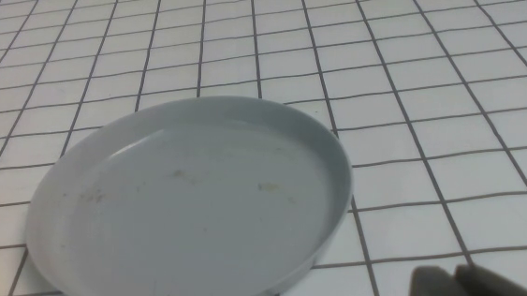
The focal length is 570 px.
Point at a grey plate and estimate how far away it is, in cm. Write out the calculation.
Position in the image: (193, 203)
Opposite edges: (28, 210), (346, 210)
Span in pixels = 346 - 28 = 318 px
Real span ≈ 19.6 cm
Depth = focal length * real span / span in pixels = 570 * 19.6 / 318 = 35.1 cm
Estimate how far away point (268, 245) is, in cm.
33.1
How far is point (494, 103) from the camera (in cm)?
41.9
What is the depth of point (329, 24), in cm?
55.5
